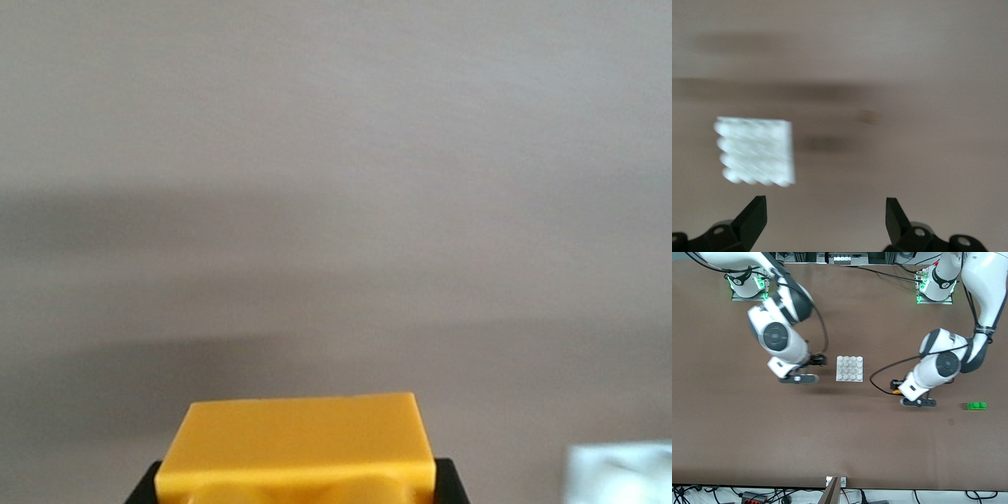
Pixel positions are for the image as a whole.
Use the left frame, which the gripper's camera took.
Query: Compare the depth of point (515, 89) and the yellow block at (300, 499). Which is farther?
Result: I think point (515, 89).
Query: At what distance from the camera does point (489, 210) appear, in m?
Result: It's roughly 0.277 m from the lens.
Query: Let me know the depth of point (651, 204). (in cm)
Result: The camera is 28.5 cm from point (651, 204).
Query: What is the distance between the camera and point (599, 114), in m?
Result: Close to 0.275 m.
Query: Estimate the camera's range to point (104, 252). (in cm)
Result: Maybe 26.1 cm.
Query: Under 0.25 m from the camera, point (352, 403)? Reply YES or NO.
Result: YES
